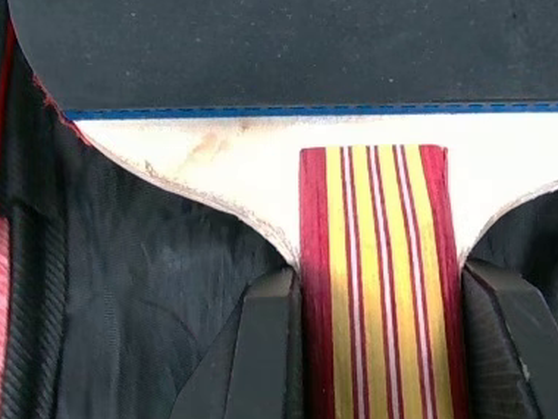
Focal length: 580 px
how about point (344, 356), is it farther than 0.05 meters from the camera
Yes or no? Yes
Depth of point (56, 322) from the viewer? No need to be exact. 11 centimeters
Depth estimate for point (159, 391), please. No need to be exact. 11 centimeters
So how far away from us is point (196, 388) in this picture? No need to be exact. 7 centimeters
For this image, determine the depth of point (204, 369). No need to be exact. 7 centimeters
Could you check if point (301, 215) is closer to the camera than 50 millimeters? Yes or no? No
